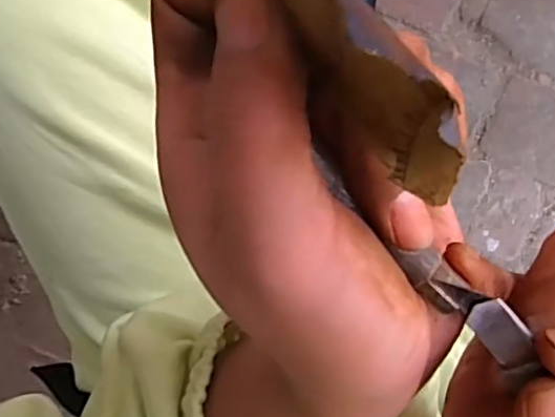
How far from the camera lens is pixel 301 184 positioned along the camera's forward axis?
0.13 meters

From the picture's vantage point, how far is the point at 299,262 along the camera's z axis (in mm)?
127

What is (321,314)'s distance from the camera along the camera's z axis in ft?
0.43

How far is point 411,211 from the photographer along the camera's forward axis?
13.5cm

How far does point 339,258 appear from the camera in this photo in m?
0.13

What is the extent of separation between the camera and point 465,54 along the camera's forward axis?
728mm

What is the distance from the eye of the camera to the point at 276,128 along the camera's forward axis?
12.2 cm

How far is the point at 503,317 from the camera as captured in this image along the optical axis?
14.4cm

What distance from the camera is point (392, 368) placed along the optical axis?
14.2cm
